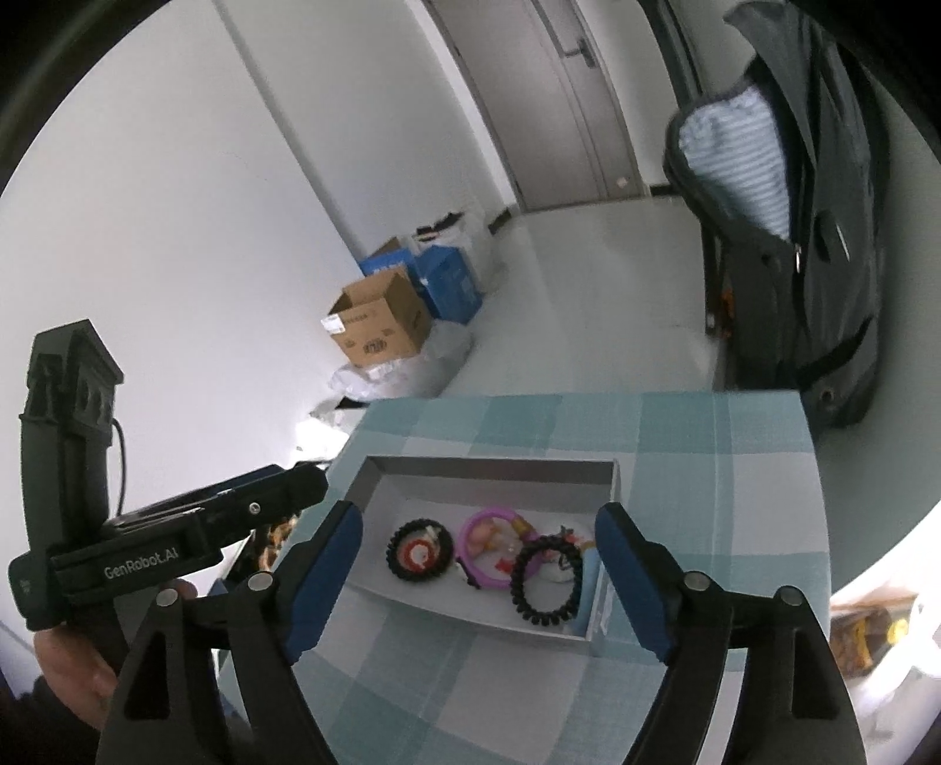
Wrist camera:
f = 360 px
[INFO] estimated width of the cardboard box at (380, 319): 30.0 cm.
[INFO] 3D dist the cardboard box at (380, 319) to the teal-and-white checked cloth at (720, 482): 96.5 cm.
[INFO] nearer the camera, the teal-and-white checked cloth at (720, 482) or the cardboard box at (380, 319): The teal-and-white checked cloth.
